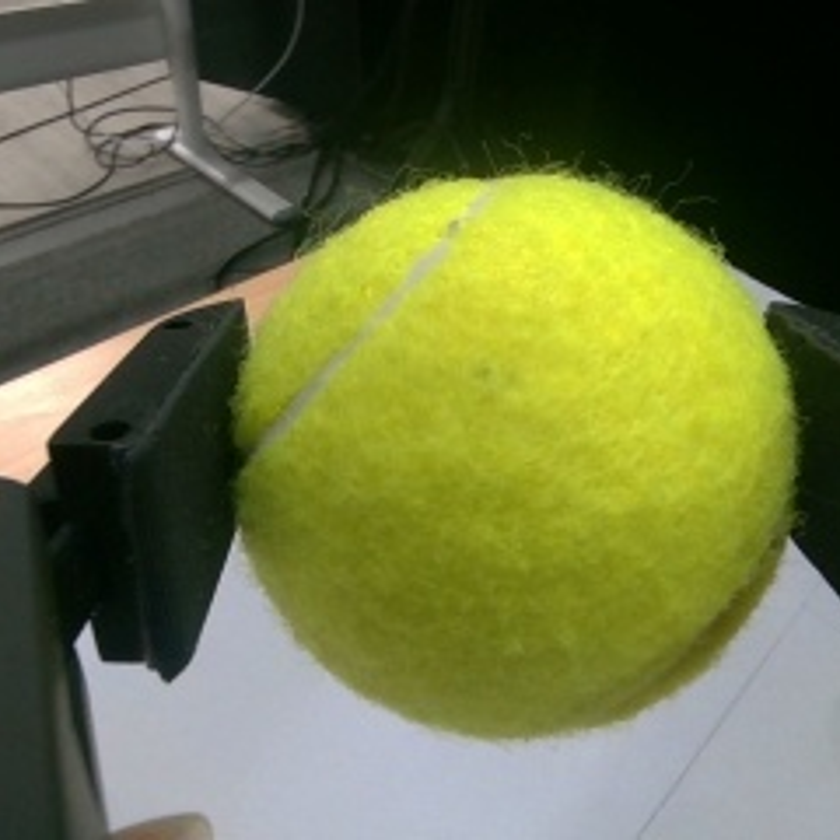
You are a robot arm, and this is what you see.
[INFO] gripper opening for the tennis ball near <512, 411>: 2.6 inches
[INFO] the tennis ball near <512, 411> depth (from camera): 3.1 inches
